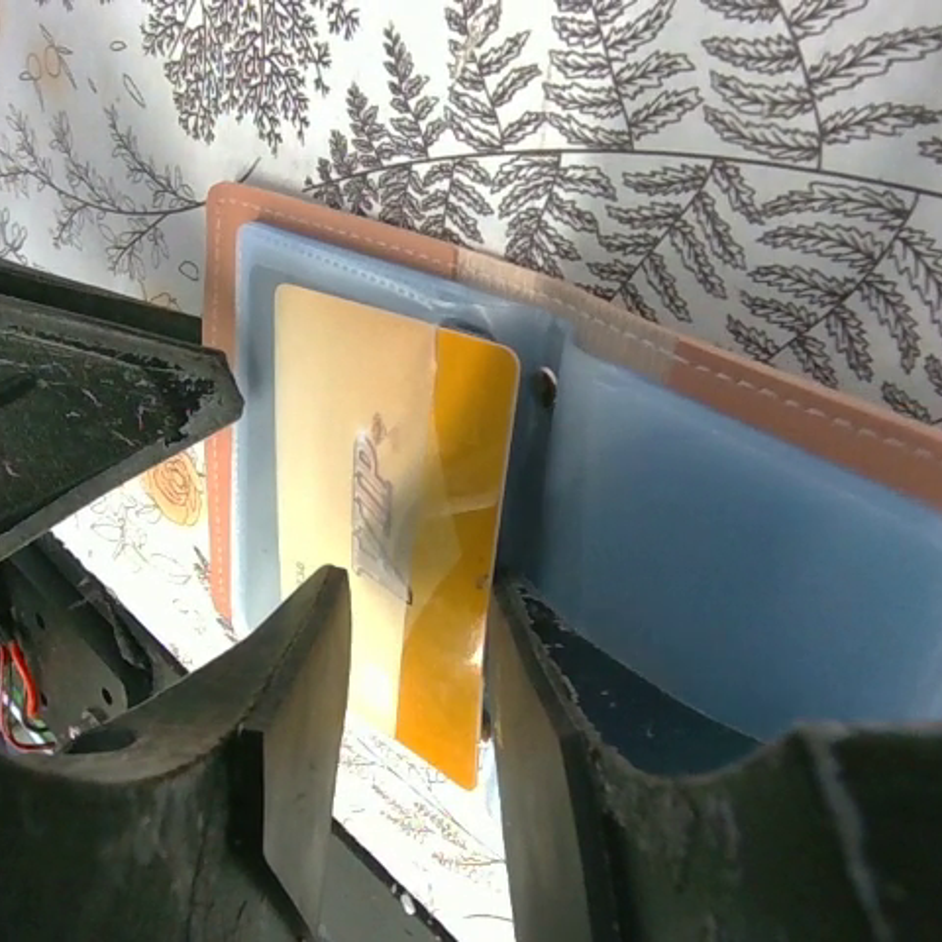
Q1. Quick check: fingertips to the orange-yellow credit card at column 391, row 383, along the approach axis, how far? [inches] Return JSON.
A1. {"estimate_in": 0.9}

